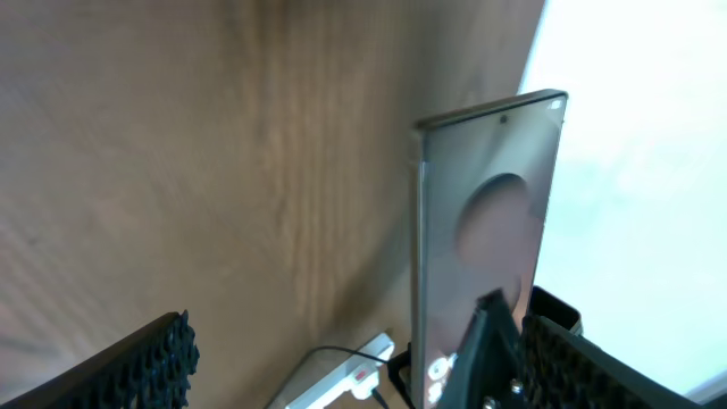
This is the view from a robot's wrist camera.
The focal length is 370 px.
Which way should you move, and how far in each direction, so you point directly at the phone at (485, 147)? Tell me briefly.
Answer:
It needs 4.6 centimetres right and 3.1 centimetres up.
2.5 centimetres forward along the gripper axis — would that still leave it short of the phone at (485, 147)? True or false?
Answer:
True.
